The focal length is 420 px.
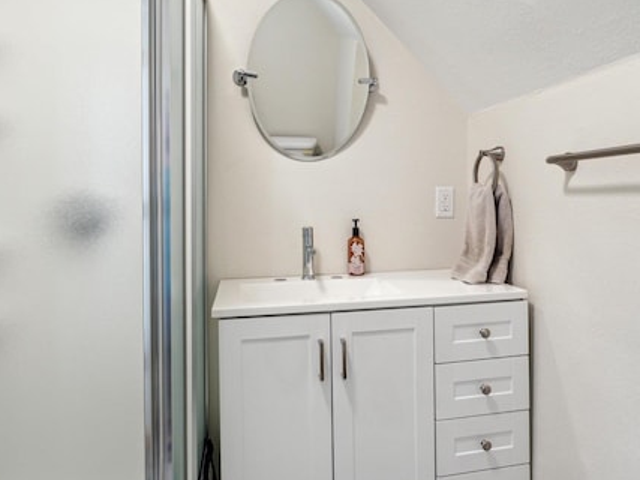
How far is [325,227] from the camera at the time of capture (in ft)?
5.23

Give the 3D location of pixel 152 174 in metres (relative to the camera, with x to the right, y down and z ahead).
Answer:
(-0.29, -0.12, 0.76)

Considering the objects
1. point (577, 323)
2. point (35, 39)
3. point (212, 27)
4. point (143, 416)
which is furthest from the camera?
point (212, 27)

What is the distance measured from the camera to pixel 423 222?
1.65 meters

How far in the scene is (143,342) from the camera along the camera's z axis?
77 centimetres

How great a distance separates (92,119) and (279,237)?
922mm

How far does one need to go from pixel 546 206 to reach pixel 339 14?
3.42 feet

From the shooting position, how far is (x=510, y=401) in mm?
1256

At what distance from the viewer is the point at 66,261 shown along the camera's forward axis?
0.69 metres

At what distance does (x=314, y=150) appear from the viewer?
158cm

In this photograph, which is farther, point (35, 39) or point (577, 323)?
point (577, 323)

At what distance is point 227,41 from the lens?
4.96 ft

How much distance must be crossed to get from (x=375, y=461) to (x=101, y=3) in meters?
1.26

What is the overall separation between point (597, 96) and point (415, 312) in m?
0.74

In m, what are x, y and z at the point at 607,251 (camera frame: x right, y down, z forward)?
(0.71, 0.03, 0.97)

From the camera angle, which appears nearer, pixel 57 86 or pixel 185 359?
pixel 57 86

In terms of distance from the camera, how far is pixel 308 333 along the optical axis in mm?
1162

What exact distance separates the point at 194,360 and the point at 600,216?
3.84 ft

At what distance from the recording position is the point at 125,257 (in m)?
0.75

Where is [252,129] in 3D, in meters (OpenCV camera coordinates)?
(-0.24, -0.41, 1.54)

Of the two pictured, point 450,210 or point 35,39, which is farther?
point 450,210

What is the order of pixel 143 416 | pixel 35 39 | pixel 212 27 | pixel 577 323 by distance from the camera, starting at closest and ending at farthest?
pixel 35 39, pixel 143 416, pixel 577 323, pixel 212 27

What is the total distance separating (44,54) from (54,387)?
0.50m
